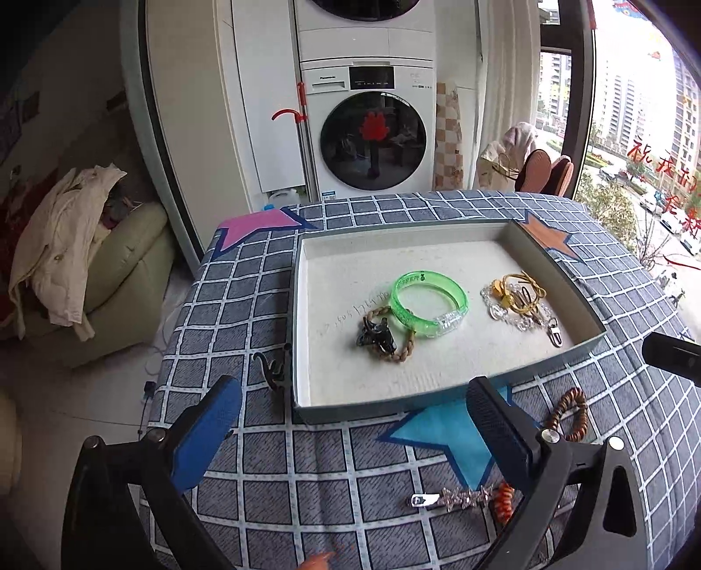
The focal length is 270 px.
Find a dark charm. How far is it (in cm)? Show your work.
Location: (373, 333)
Edges: (362, 329), (393, 338)
Span in the image = sqrt((393 - 362)**2 + (338 - 329)**2) = 32 px
Real span ~ 2.6 cm
Distance = focal length * real span / span in the image = 270 * 2.6 / 32 = 21.9 cm
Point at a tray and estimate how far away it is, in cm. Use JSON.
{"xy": [346, 272], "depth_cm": 30.8}
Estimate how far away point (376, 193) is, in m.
1.270
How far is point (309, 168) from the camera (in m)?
0.961
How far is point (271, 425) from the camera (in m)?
0.186
